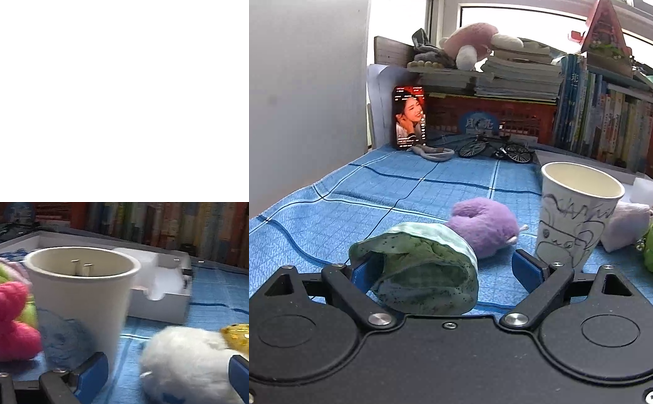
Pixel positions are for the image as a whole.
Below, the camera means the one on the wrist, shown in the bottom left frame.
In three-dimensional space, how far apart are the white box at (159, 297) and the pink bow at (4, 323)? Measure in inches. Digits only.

6.4

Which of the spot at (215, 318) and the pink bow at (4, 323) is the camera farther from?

spot at (215, 318)

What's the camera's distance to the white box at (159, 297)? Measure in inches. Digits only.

11.3

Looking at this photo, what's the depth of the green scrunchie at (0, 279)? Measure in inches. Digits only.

7.8

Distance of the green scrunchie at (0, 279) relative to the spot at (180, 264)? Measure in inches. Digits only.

13.7

